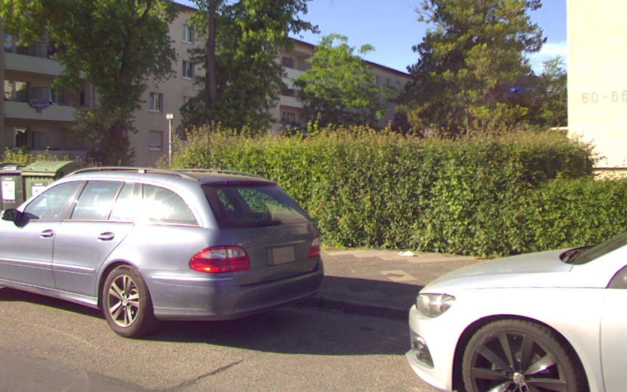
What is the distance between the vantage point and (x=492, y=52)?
87.7 ft

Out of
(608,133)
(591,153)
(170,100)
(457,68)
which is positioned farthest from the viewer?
(170,100)

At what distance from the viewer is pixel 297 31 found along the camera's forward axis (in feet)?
90.4

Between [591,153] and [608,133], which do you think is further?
[608,133]

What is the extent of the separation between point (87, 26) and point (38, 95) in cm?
925

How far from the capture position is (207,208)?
4883 millimetres

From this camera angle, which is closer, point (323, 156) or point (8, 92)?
point (323, 156)

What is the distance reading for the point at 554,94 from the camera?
3116 cm

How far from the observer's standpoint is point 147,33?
3290 centimetres

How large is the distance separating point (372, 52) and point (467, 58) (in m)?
13.3

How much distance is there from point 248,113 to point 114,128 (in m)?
6.91

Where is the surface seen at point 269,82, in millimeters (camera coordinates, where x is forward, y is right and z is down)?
(28175, -2137, -5345)

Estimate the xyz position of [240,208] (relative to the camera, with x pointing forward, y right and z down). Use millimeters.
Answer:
(5086, -635, 105)

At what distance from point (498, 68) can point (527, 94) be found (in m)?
1.71

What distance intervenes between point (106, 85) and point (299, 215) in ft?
84.6

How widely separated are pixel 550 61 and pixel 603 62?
54.3ft

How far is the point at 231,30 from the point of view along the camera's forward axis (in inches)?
1140

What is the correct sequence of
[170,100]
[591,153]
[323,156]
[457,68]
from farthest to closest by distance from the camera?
[170,100] > [457,68] > [591,153] > [323,156]

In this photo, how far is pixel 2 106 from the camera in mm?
33197

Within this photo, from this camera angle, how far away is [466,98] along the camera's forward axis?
28.3 metres

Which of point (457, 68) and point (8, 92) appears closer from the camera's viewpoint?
point (457, 68)

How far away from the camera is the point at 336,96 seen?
127 ft

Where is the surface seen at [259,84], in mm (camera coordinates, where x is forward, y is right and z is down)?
(28407, -2654, -5305)
